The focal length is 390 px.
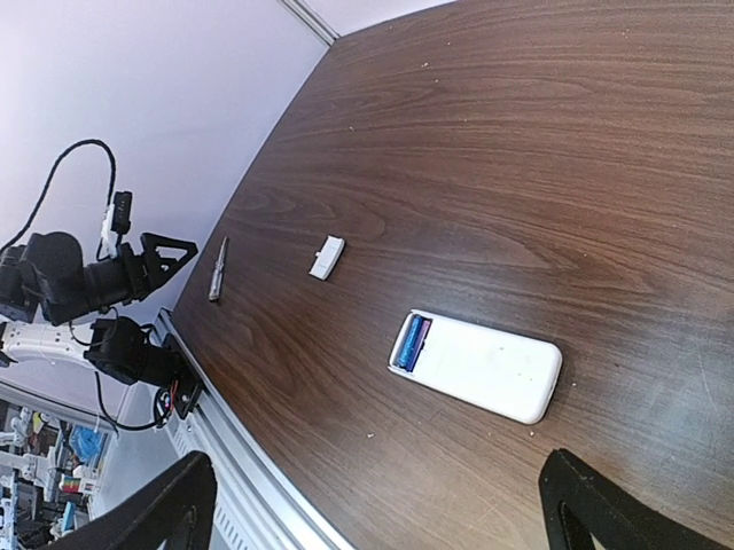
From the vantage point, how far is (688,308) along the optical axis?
0.626 ft

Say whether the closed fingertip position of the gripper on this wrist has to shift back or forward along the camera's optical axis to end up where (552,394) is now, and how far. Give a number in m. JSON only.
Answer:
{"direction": "forward", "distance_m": 0.138}

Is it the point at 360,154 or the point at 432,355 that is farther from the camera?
the point at 360,154

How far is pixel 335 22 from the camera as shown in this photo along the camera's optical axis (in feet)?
2.479

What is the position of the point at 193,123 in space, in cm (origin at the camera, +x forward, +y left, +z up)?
(67.8, 35.5, 29.6)

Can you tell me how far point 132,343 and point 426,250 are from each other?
430mm

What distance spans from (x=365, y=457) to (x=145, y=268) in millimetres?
325

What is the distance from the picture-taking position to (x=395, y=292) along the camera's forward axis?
1.163ft

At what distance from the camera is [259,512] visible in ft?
1.105

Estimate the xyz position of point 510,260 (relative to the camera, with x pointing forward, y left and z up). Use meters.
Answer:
(0.292, -0.108, 0.009)

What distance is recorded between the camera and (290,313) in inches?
17.31

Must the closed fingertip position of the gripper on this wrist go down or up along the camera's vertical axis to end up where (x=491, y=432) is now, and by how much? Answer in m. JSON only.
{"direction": "down", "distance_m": 0.056}

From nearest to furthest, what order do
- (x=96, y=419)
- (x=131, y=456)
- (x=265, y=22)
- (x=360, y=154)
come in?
(x=360, y=154) < (x=131, y=456) < (x=96, y=419) < (x=265, y=22)

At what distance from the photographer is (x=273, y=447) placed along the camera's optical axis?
36.7 cm

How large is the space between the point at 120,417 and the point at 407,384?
703 millimetres

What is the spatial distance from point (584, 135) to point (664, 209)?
0.336ft

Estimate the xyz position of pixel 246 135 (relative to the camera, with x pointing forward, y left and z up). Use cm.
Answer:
(76.0, 26.7, 28.9)

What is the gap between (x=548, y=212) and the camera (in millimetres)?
287

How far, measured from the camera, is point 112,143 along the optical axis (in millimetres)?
583

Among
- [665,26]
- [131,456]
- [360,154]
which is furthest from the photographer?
[131,456]

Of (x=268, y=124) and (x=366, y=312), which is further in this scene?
(x=268, y=124)

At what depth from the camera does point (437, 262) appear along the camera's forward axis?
338 millimetres

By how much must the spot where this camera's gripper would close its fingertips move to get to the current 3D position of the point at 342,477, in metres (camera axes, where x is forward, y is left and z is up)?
(0.210, 0.027, -0.121)

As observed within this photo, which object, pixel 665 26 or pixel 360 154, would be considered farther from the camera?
pixel 360 154

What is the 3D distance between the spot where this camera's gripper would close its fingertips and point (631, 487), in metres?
0.186

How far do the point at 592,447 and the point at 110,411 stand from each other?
86.6 centimetres

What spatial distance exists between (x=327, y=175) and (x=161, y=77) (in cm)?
43.5
